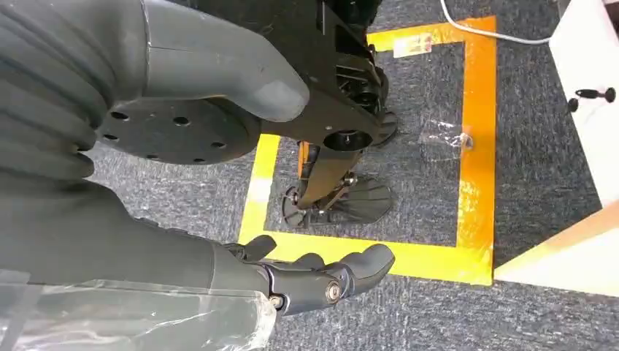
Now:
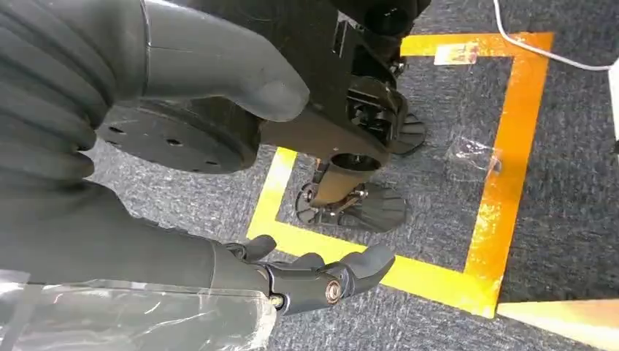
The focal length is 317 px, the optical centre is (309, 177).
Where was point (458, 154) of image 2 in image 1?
[431, 136]
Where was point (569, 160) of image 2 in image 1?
[531, 126]
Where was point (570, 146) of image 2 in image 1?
[529, 113]
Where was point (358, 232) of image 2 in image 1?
[348, 227]
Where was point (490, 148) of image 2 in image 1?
[459, 126]
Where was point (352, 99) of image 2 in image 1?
[340, 76]
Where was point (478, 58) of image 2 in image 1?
[433, 47]
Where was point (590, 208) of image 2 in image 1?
[557, 166]
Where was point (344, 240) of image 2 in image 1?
[336, 237]
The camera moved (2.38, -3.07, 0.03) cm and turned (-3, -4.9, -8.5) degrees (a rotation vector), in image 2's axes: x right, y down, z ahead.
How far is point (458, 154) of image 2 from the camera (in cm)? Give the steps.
In image 1: (431, 136)
Lens distortion: small
With the camera's turn undone = (431, 136) rotated by (3, 4.9, 8.5) degrees = (470, 139)
Disparity in y = 139 - 154 = -15 px
Pixels from centre = 139 - 177 = -38 px
Depth = (focal length × move down - pixels from centre × move ahead) / disparity = (317 × (-3.07) - (-38) × 0.03) / (-15) = (-973.19 - (-1.14)) / (-15) = -972.05 / (-15) = 64.8 cm
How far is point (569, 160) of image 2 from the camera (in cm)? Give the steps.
In image 1: (531, 126)
Lens distortion: small
With the camera's turn undone = (531, 126) rotated by (3, 4.9, 8.5) degrees = (583, 143)
Disparity in y = 143 - 160 = -17 px
Pixels from centre = 143 - 177 = -34 px
Depth = (focal length × move down - pixels from centre × move ahead) / disparity = (317 × (-3.07) - (-34) × 0.03) / (-17) = (-973.19 - (-1.02)) / (-17) = -972.17 / (-17) = 57.2 cm
